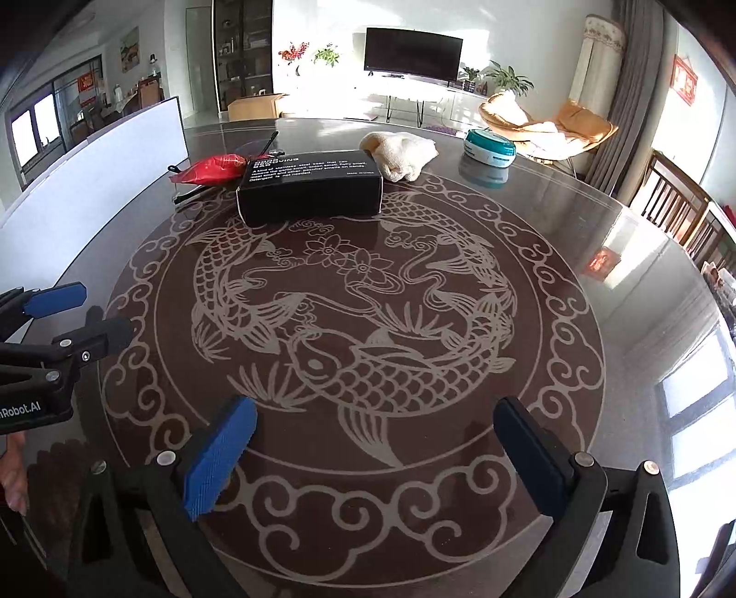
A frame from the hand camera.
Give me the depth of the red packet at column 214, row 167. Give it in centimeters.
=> approx. 18.0 centimeters
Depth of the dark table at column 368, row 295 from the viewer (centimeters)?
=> approx. 15.7 centimeters
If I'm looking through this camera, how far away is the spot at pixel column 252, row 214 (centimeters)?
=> approx. 18.1 centimeters
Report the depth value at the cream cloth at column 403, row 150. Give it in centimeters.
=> approx. 20.9 centimeters
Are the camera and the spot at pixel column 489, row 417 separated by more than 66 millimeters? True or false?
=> true
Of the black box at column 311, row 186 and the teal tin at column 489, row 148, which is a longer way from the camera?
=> the teal tin
